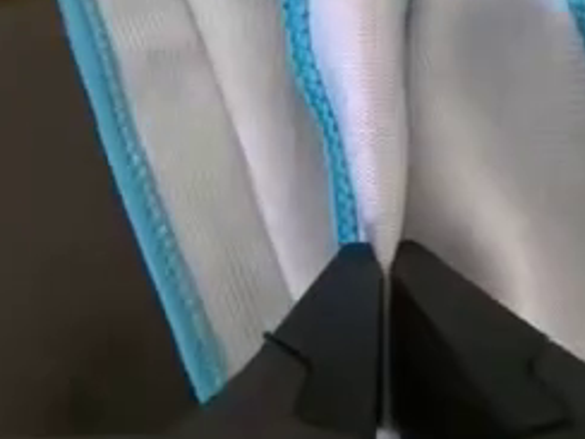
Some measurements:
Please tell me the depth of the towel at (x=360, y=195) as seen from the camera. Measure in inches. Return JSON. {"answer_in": 4.4}
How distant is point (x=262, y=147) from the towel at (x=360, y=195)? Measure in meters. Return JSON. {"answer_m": 0.024}
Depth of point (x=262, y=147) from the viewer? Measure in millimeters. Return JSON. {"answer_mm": 130}
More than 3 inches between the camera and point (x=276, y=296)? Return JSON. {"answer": true}
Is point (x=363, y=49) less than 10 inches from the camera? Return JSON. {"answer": true}
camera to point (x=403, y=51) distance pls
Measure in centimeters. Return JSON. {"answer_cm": 12.5}
